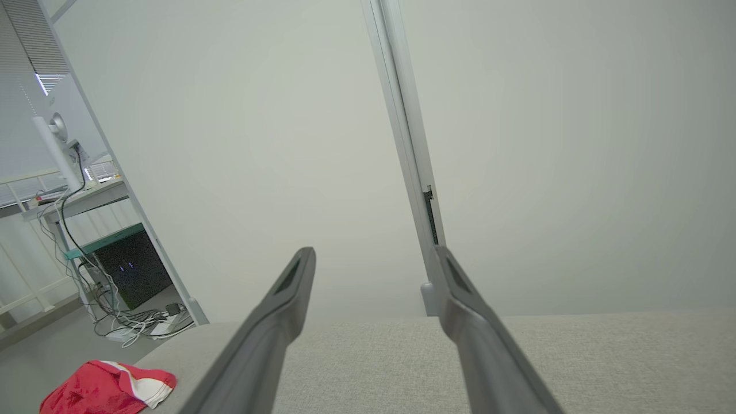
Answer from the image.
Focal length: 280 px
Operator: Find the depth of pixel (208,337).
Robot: About 57.7 cm.
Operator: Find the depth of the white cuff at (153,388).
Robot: About 40.8 cm.
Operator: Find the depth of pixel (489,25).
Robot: About 50.2 cm.
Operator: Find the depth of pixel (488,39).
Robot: About 51.2 cm.
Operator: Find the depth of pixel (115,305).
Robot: About 177.3 cm.
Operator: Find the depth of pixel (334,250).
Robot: About 82.1 cm.
